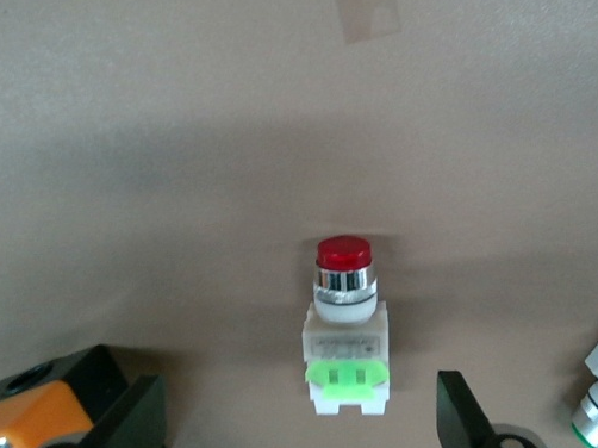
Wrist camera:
Query: whats the distance to the red button seen at <349, 329> from the gripper fingers
Result: 3.8 cm
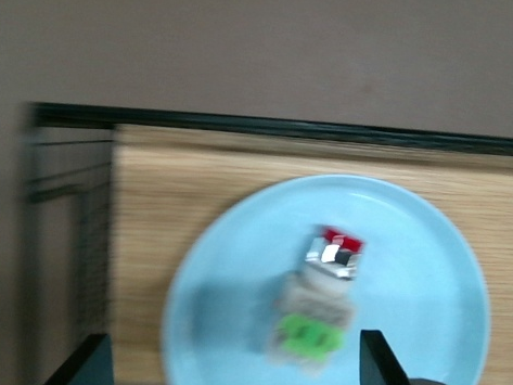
Query: whats the distance to the button seen at <311, 337> from the gripper fingers
Result: 10.5 cm
